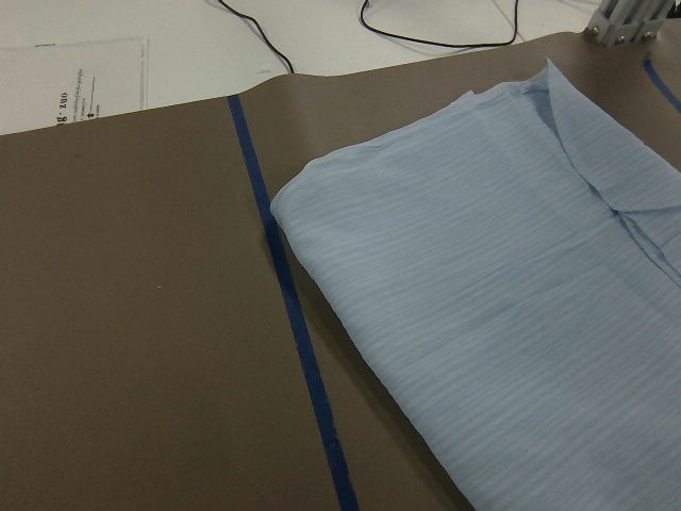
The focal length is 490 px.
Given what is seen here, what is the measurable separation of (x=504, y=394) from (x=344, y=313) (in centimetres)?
11.3

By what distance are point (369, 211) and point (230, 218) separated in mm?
106

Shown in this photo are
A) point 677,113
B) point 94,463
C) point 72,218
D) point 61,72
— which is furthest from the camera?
point 61,72

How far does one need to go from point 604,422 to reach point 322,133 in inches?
11.75

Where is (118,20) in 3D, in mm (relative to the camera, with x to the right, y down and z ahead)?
(-294, -314, 652)

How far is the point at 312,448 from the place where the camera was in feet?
0.961

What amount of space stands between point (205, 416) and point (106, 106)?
1.390 ft

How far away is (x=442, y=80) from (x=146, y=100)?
0.342m

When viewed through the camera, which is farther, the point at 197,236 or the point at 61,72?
the point at 61,72

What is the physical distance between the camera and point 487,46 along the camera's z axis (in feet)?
2.160

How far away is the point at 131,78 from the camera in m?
0.595

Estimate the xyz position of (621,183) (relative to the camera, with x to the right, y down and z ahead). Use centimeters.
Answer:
(22.9, -6.1, 40.4)

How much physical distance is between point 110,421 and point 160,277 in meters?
0.099

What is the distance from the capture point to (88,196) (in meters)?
0.378

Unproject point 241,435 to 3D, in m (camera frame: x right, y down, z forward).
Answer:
(-0.060, 0.106, 0.295)

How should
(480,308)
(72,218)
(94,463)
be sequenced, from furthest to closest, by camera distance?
(72,218) > (480,308) > (94,463)

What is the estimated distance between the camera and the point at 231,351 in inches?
12.66

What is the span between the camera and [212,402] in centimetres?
30.4

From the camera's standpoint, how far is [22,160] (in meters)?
0.393

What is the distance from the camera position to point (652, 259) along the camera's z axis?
37.1cm

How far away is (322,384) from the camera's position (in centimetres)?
31.4

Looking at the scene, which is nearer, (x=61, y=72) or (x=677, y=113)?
(x=677, y=113)

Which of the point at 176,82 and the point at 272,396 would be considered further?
the point at 176,82
